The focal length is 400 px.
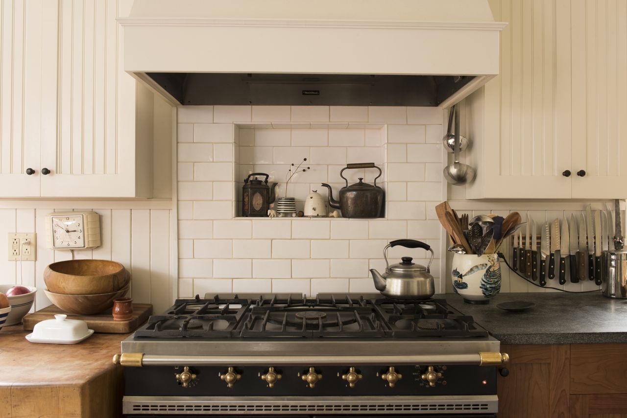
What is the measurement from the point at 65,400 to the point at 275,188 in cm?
121

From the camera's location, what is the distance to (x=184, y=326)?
130 cm

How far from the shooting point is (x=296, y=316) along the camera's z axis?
1.45m

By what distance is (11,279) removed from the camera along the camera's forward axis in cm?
193

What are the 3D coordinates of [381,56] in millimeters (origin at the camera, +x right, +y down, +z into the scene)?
(237, -528, 1396)

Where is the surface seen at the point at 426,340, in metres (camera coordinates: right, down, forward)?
(0.35, 0.41, 1.26)

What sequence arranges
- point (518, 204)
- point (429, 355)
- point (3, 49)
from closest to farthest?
point (429, 355) → point (3, 49) → point (518, 204)

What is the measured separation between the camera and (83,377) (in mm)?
1173

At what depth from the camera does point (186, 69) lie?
1.38m

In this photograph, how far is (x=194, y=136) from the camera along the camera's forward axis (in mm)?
1905

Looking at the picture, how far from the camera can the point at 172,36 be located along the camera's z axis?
54.0 inches

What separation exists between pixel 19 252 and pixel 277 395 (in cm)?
148

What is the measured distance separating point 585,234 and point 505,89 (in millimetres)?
846

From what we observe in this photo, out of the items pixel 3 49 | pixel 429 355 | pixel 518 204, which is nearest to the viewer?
pixel 429 355

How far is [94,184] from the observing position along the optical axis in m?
1.63

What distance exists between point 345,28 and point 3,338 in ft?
5.69

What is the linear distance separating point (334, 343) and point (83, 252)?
1.36 meters

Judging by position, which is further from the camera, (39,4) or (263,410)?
(39,4)

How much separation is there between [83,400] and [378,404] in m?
0.86

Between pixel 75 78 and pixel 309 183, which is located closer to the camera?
pixel 75 78

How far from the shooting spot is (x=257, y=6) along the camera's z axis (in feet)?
4.74

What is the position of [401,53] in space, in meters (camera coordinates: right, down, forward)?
(0.31, -0.54, 1.39)

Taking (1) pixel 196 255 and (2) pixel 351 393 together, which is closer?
(2) pixel 351 393
